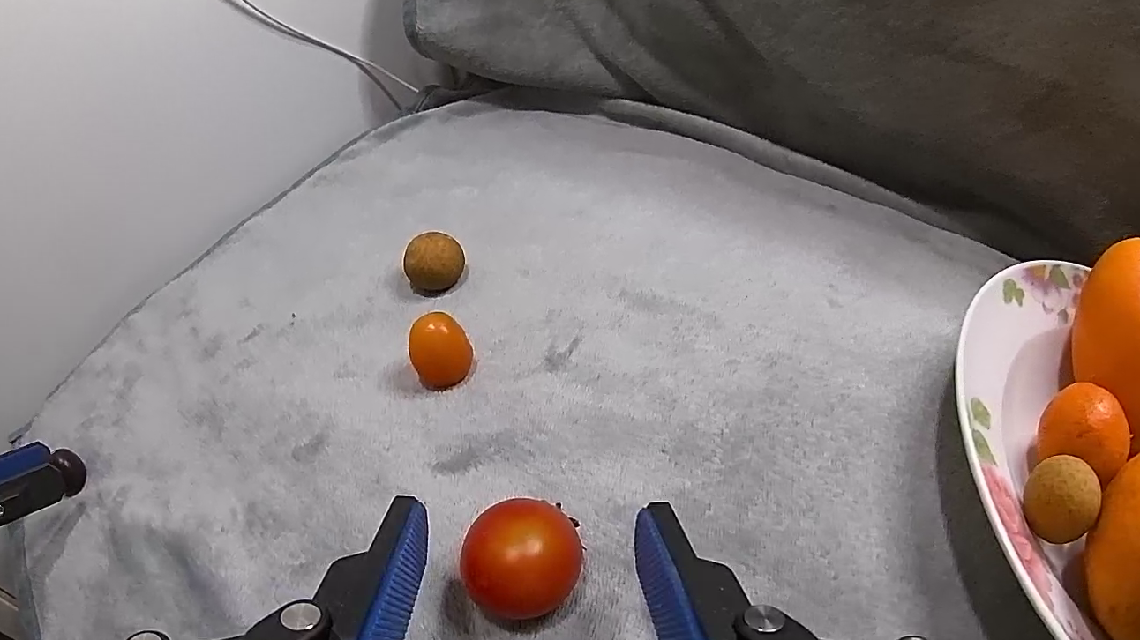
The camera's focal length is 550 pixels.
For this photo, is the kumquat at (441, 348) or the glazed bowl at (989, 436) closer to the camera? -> The glazed bowl.
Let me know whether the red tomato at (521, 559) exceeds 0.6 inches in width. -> Yep.
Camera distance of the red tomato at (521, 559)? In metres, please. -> 0.124 metres.
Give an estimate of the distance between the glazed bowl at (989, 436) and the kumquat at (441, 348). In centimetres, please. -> 18.7 centimetres.
